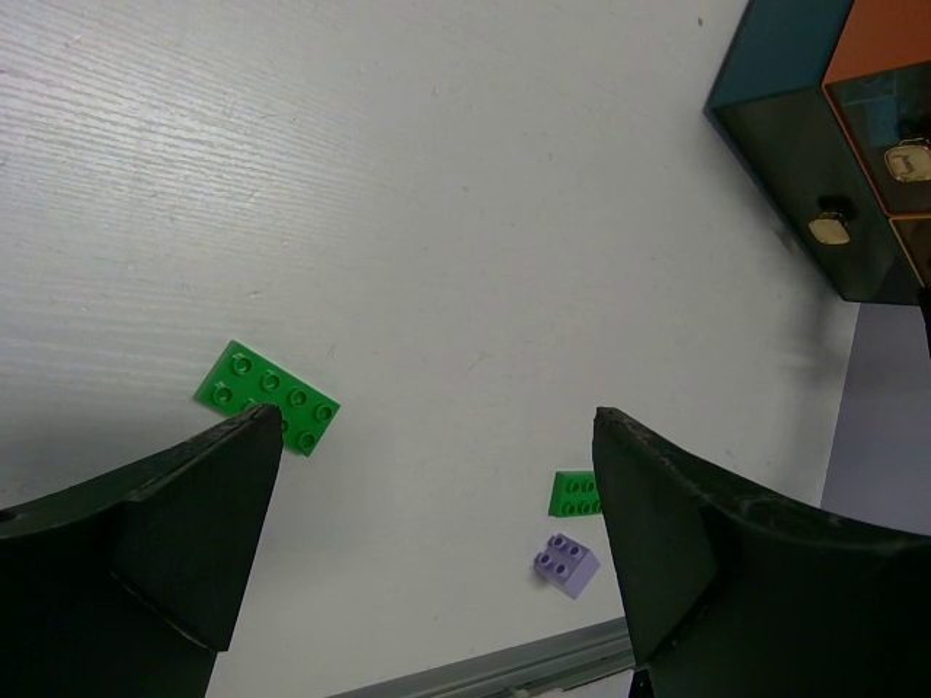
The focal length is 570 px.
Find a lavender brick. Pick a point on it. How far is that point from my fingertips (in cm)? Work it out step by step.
Where the fingertips would meet: pixel (434, 418), depth ≈ 14.9 cm
Lavender brick: pixel (568, 563), depth ≈ 39.7 cm
Forward = object depth - fingertip depth = 39.7 - 14.9 = 24.8 cm
Right of the fingertips ≈ 8.4 cm
Down from the fingertips ≈ 12.9 cm
Distance = √(forward² + right² + down²) = √(24.8² + 8.4² + 12.9²) = 29.2 cm
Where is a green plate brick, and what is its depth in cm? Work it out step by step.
Position in the image: (243, 378)
Edges: (213, 369), (322, 434)
Span in the image = √((322 - 213)² + (434 - 369)²) = 127 px
Actual span ≈ 6.3 cm
Distance = focal length × actual span / span in the image = 570 × 6.3 / 127 = 28.3 cm
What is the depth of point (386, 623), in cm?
34.5
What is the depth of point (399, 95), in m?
0.300
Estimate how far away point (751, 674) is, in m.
0.072
